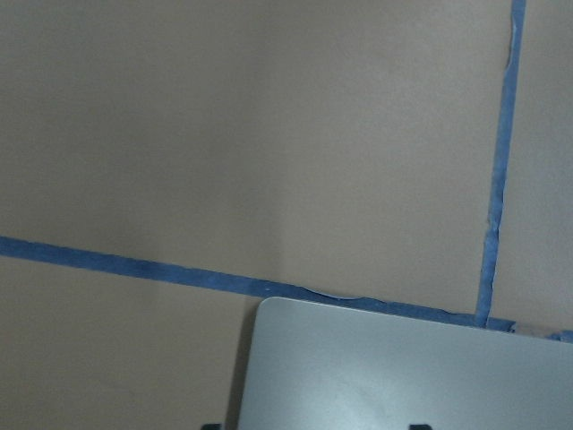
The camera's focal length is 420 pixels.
From the lens, the point at x=110, y=215 is about 226 mm away.
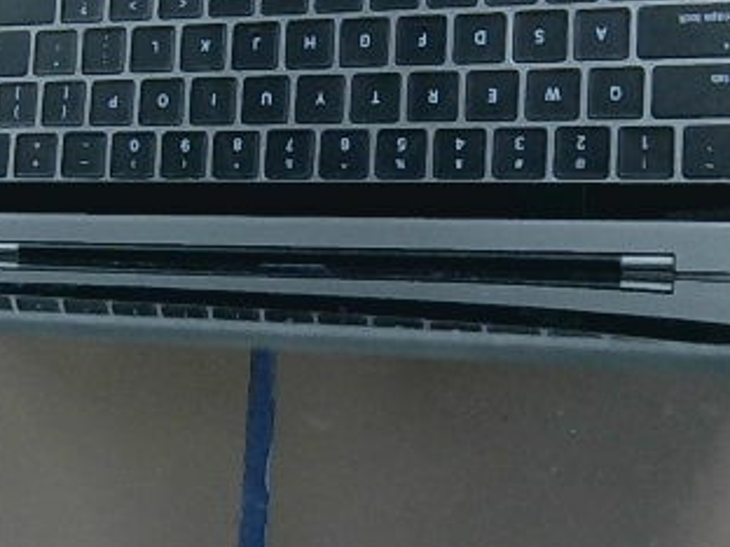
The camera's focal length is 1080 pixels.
From the lens, the point at x=714, y=267 is about 320 mm away.
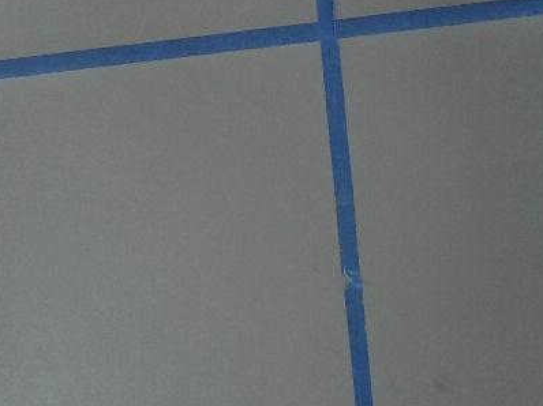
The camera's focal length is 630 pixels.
From the lens, the point at x=453, y=96 is about 344 mm away.
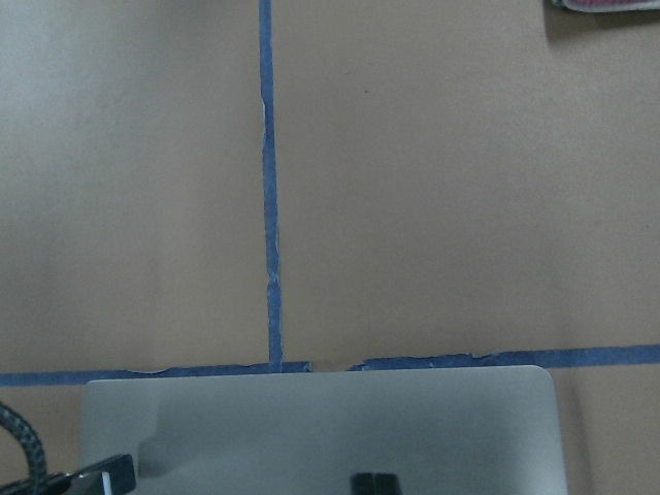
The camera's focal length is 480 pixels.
From the lens, the point at x=44, y=130 is about 412 mm away.
